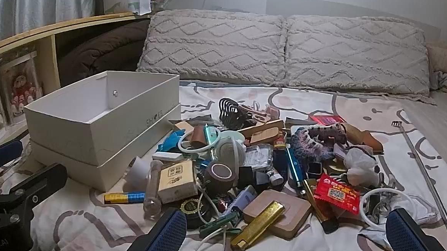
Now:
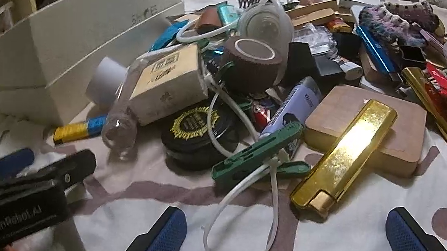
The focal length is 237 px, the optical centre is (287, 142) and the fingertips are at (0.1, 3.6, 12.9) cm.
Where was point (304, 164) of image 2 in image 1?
[239, 229]
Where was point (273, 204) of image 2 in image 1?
[223, 244]
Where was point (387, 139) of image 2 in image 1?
[279, 219]
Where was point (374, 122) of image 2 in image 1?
[271, 212]
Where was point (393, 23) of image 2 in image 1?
[308, 146]
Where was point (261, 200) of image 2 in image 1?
[219, 242]
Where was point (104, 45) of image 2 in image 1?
[131, 142]
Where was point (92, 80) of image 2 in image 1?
[130, 171]
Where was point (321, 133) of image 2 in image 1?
[249, 216]
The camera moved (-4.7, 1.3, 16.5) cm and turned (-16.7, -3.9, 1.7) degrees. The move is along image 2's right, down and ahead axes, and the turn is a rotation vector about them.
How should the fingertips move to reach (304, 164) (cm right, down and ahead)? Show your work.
Same point in image 1: (239, 229)
Lens distortion: too large to triangulate
Depth by eye ≈ 12.6 cm
Right of the camera = (x - centre x) × depth / focal length = (304 - 287) × 12.6 / 237 = 0.9 cm
Down from the camera = (y - centre y) × depth / focal length = (164 - 142) × 12.6 / 237 = 1.2 cm
From the fingertips = (right, down, depth) - fingertips = (0.9, 1.2, 12.6) - (0.1, 3.6, 12.9) = (0.8, -2.4, -0.3) cm
Would closing now pinch that exact spot? no
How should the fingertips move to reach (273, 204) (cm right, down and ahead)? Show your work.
Same point in image 1: (223, 244)
Lens distortion: too large to triangulate
Depth by eye ≈ 10.9 cm
Right of the camera ≈ -0.7 cm
Down from the camera ≈ 3.0 cm
From the fingertips = (right, down, depth) - fingertips = (-0.7, 3.0, 10.9) - (0.1, 3.6, 12.9) = (-0.8, -0.6, -2.0) cm
Would closing now pinch that exact spot? maybe
